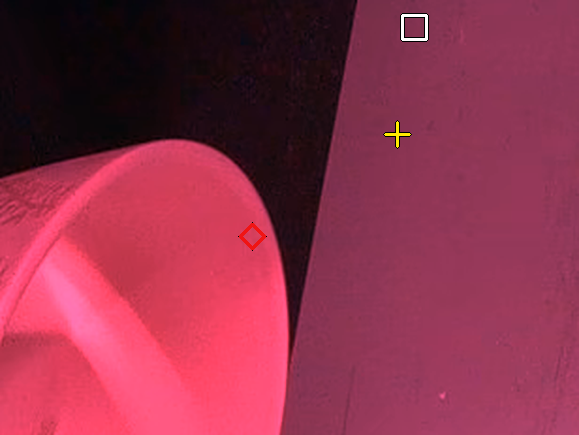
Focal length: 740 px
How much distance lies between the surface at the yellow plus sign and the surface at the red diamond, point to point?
approximately 0.590 metres

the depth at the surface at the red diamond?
approximately 0.204 metres

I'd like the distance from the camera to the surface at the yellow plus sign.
approximately 0.774 metres

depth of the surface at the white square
approximately 0.802 metres

